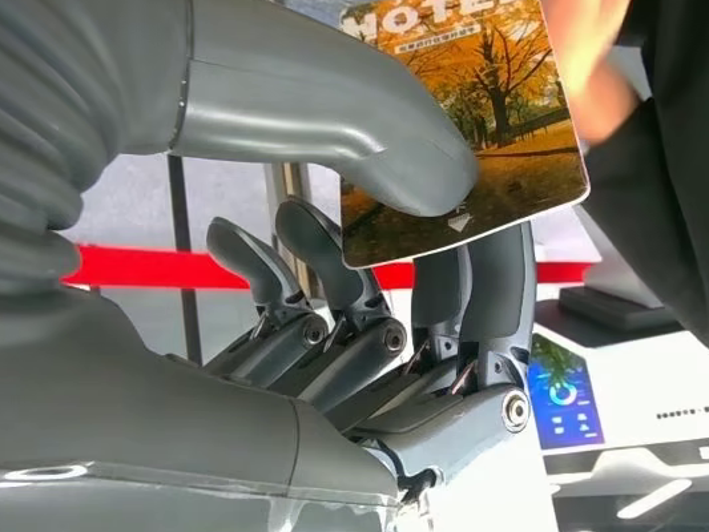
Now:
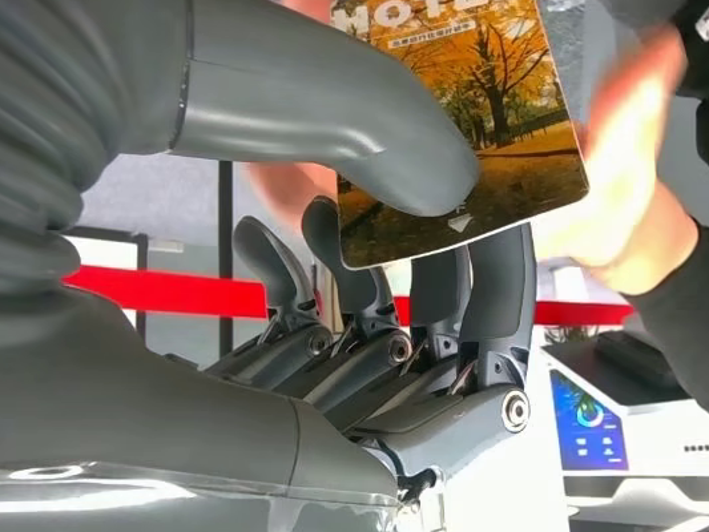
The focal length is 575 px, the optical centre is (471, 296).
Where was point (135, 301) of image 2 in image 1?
[95, 278]
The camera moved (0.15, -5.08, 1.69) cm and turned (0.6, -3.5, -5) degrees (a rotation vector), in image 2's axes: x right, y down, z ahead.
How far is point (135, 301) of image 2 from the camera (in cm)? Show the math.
Match in image 1: (95, 278)
Lens distortion: small
Without the rotation = (95, 278) rotated by (-0.6, 3.5, 5) degrees = (146, 255)
Shift in y = 255 - 301 = -46 px
Pixels from centre = 255 - 296 = -41 px
Depth = (focal length × move down - pixels from centre × move ahead) / shift = (575 × (-5.08) - (-41) × 1.69) / (-46) = (-2921 - (-69.29)) / (-46) = -2851.71 / (-46) = 62.0 cm
